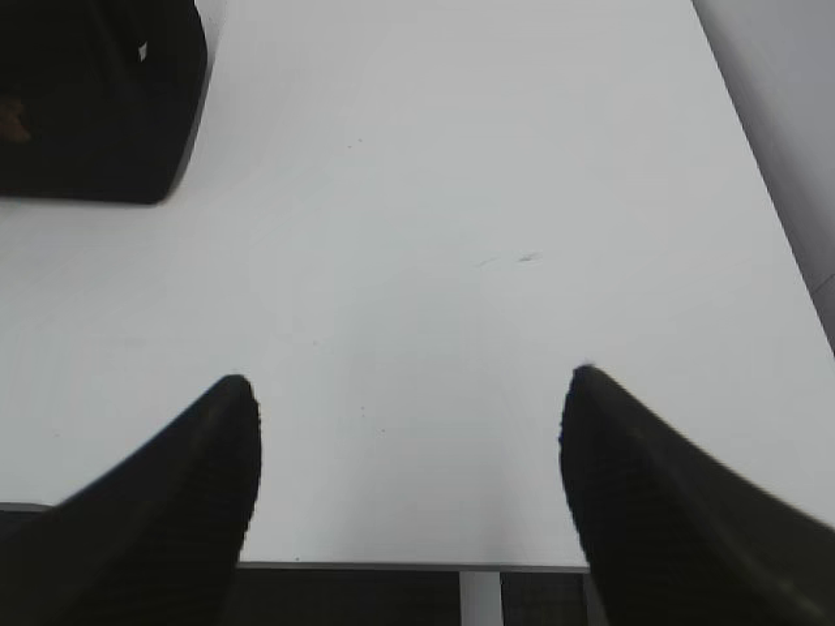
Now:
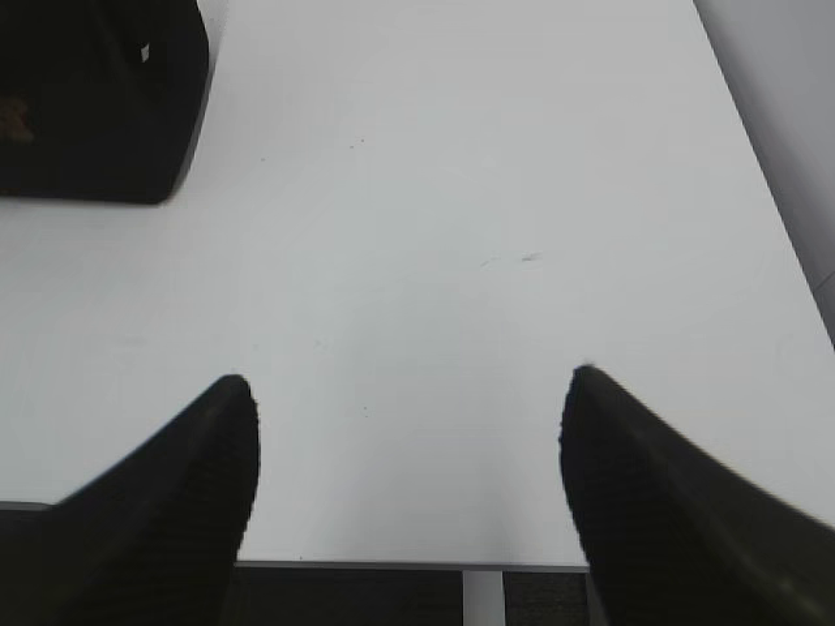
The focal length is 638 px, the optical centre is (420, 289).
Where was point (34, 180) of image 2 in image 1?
[31, 180]
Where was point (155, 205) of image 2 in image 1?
[152, 205]
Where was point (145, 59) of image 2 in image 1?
[142, 58]
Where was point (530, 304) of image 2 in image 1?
[529, 304]
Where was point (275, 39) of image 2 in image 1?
[274, 39]
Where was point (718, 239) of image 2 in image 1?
[717, 239]
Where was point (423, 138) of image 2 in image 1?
[421, 138]
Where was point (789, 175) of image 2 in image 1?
[788, 175]
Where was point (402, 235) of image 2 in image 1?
[401, 235]
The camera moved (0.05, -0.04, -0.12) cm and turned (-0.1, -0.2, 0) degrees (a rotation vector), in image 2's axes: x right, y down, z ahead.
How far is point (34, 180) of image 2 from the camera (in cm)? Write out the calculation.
Match in image 1: (31, 180)
Lens distortion: small
Corrected for the turn = (31, 180) rotated by (0.1, 0.2, 0) degrees = (34, 179)
Parallax in y = 179 - 180 = -1 px, too small to triangulate
Depth ≈ 39.4 cm
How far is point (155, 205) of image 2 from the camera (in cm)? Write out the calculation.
Match in image 1: (152, 205)
Lens distortion: small
Corrected for the turn = (152, 205) rotated by (0.1, 0.2, 0) degrees = (155, 204)
Parallax in y = 204 - 205 = -1 px, too small to triangulate
Depth ≈ 41.2 cm
